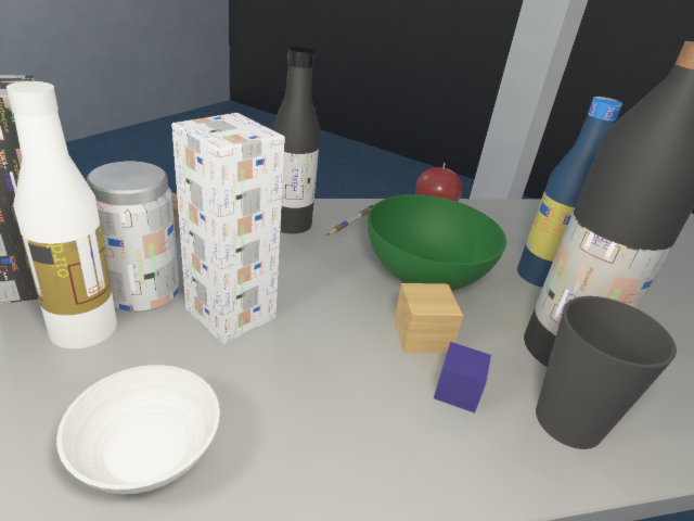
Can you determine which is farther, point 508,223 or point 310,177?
point 508,223

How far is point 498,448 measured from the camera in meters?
0.432

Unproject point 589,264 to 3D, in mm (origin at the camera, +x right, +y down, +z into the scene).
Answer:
(219, 3, 458)

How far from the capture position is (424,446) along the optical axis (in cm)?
42.5

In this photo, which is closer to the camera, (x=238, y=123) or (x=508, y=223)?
(x=238, y=123)

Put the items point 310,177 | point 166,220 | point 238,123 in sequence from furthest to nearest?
point 310,177
point 166,220
point 238,123

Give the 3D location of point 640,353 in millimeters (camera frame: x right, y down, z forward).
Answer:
(249, 79, 430)

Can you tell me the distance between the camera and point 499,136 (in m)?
2.080

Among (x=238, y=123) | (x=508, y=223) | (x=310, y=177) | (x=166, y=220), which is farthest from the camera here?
(x=508, y=223)

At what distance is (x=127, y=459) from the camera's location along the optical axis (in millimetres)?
380

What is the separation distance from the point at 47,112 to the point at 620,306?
1.590 ft

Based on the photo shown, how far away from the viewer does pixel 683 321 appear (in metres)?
0.622

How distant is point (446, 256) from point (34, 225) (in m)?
0.467

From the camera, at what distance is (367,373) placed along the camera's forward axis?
1.599 feet

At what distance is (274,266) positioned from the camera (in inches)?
19.67

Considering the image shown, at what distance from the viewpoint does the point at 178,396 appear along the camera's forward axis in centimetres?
41.7

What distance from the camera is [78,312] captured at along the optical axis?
0.452 meters

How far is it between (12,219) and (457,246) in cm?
50.0

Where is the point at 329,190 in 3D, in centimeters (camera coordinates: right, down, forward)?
(-10.4, -40.5, 293.4)

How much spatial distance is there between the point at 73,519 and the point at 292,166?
0.431 metres

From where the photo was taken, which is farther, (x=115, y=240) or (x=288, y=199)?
(x=288, y=199)

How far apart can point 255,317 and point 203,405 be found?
12.6 cm

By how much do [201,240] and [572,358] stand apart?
32.9cm
